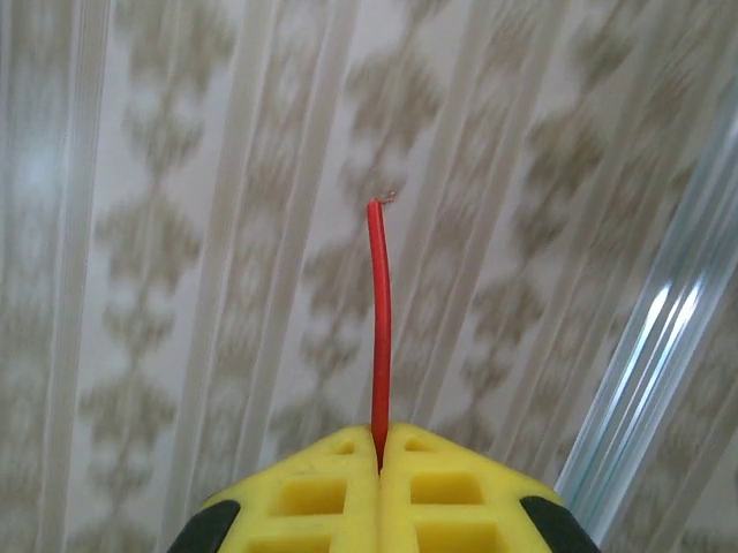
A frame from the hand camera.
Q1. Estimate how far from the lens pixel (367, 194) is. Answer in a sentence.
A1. Relative to the camera, pixel (367, 194) sits at a depth of 12.8 inches.

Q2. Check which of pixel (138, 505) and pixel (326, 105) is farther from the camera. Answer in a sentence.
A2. Between pixel (138, 505) and pixel (326, 105), the greater distance from the camera belongs to pixel (138, 505).

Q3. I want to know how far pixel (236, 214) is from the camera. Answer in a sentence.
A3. The range from the camera to pixel (236, 214) is 12.2 inches.

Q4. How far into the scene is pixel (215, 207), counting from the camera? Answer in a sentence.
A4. In this image, the depth of pixel (215, 207) is roughly 12.1 inches.

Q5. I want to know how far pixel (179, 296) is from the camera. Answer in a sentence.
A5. The distance between the camera and pixel (179, 296) comes out to 12.6 inches.

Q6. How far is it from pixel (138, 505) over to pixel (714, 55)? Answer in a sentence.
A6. The real-world distance between pixel (138, 505) and pixel (714, 55) is approximately 22.9 inches.

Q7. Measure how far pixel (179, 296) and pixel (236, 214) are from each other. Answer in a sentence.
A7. As the crow flies, pixel (179, 296) to pixel (236, 214) is 2.9 inches.

